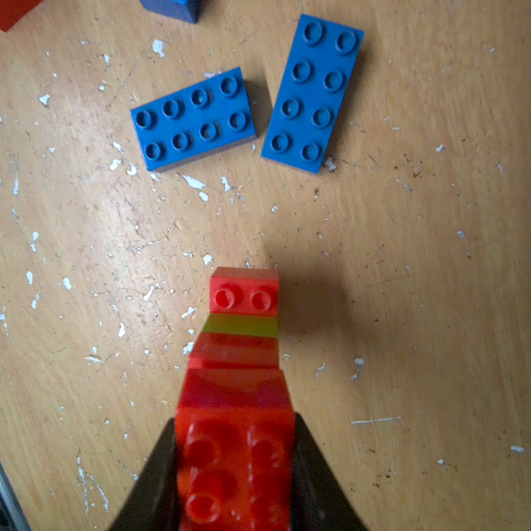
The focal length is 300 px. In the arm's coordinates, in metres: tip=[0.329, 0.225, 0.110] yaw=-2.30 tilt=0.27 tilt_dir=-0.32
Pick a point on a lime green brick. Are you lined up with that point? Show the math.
Lime green brick: at (223, 323)
Where the gripper would land: (225, 433)
Offset right in the image ≈ -0.005 m
Offset up in the image ≈ 0.022 m
Image right, in the arm's axes = (cos(yaw), sin(yaw)) = (cos(-2.30), sin(-2.30)) = (-0.666, -0.746)
Image up, in the arm's axes = (-sin(yaw), cos(yaw)) = (0.746, -0.666)
Move = offset right × image right + offset up × image up = -0.005 × (-0.666, -0.746) + 0.022 × (0.746, -0.666) = (0.020, -0.011) m
New position = tip + move = (0.329, 0.225) + (0.020, -0.011) = (0.349, 0.214) m
Distance to move = √(0.020² + (-0.011)²) = 0.023 m
Lined up (within 0.02 m)? 0.023 ≥ 0.02, so no
